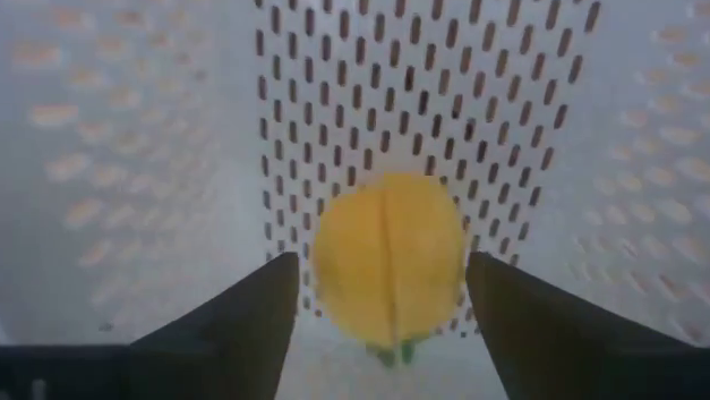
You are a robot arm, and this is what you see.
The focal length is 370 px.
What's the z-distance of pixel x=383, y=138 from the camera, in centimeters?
Roughly 13.3cm.
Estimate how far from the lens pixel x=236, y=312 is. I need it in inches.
Roughly 2.6in.
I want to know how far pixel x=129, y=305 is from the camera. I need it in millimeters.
Roughly 194mm.
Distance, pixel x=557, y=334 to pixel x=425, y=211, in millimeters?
Roughly 73mm.
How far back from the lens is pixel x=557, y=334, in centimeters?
Roughly 6.7cm.
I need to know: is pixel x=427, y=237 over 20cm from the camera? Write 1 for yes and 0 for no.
0
